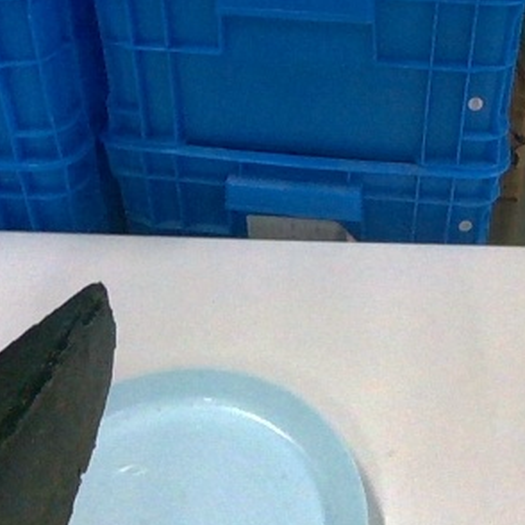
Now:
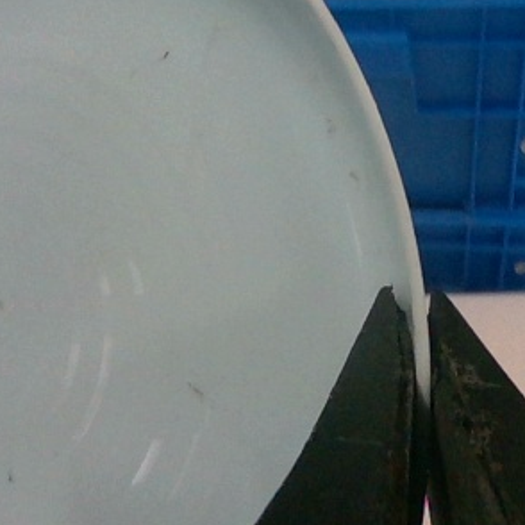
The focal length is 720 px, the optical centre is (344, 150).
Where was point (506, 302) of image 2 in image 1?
[449, 251]
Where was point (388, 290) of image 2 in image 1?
on the gripper
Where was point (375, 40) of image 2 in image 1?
out of view
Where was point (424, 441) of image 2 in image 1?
on the gripper
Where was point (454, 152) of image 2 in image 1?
[408, 105]
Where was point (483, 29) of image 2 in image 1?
out of view
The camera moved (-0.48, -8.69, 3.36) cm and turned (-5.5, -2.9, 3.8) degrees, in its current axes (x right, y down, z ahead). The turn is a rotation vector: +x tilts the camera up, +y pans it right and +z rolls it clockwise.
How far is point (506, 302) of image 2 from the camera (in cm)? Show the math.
Same point in image 1: (449, 251)
Lens distortion: small
With the camera's turn undone = (449, 251) rotated by (5.5, 2.9, -3.8) degrees = (490, 173)
Disparity in y = 173 − 302 = -129 px
Pixels from centre = 173 − 150 = 23 px
Depth = (focal length × move down − pixels from centre × move ahead) ÷ disparity = (720 × (-8.69) − 23 × 3.36) ÷ (-129) = (-6256.8 − 77.28) ÷ (-129) = -6334.08 ÷ (-129) = 49.1 cm
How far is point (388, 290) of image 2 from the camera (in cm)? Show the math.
Same point in image 1: it moves with the camera, so can't triangulate
Depth ≈ 9.1 cm
